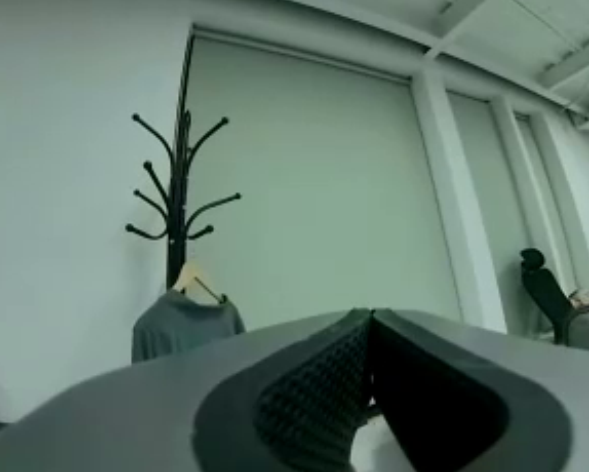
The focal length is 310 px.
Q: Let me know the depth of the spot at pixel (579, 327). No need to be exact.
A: Roughly 0.1 m.
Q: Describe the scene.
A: A low, upward-looking view shows a room with pale walls, large covered window panels and white ceiling beams. A dark stand with curved arms is on the left with a grey garment near it, and part of a dark chair is visible on the right. Dark gripper fingers fill the bottom foreground.
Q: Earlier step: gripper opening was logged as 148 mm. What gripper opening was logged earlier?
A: 148 mm
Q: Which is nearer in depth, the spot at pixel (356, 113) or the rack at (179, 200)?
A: The rack at (179, 200).
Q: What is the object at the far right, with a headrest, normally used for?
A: It is normally used for sitting on.
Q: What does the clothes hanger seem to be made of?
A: Light-coloured wood
